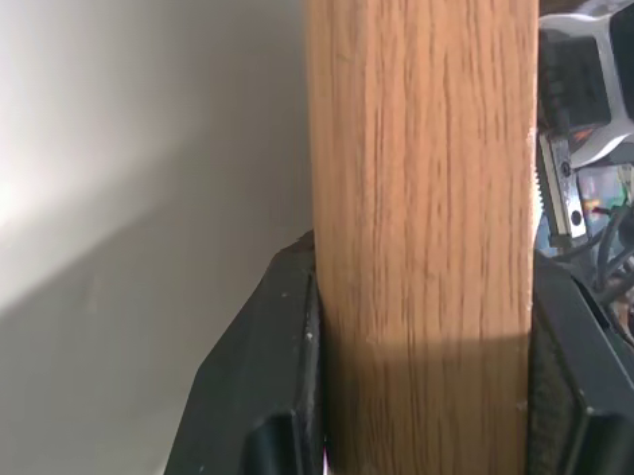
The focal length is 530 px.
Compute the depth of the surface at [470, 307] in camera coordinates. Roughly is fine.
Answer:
6 centimetres.
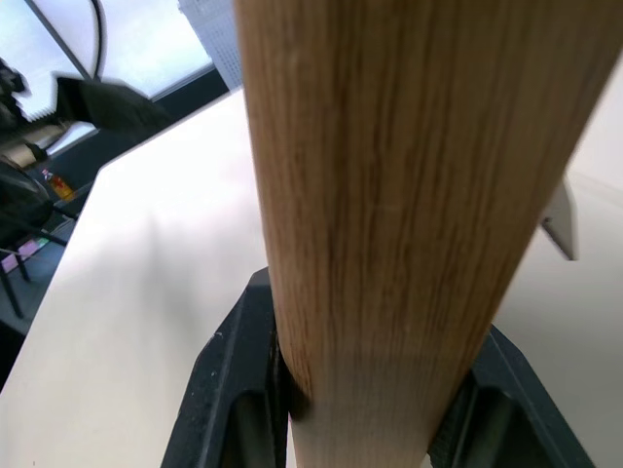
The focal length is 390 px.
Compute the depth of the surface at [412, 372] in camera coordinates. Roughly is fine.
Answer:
6 centimetres.
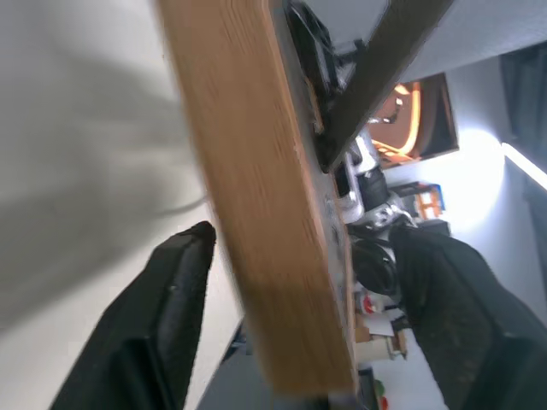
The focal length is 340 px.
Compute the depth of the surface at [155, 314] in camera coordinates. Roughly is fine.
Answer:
6 centimetres.
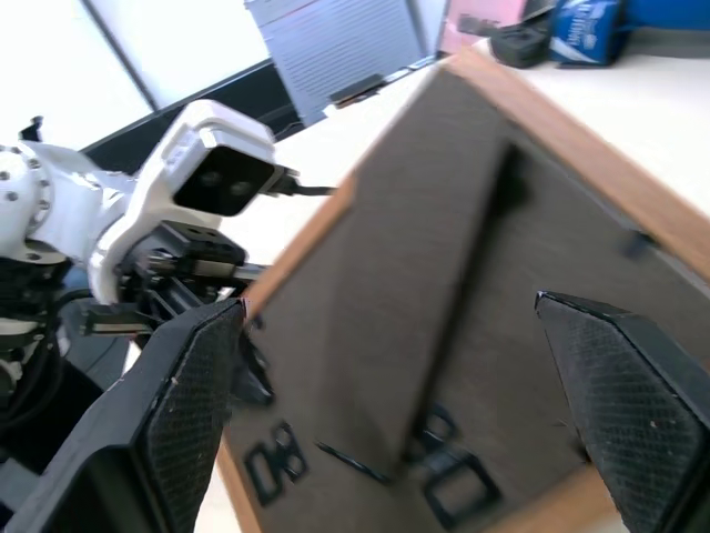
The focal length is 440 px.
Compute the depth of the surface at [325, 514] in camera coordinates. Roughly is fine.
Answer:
14 centimetres.
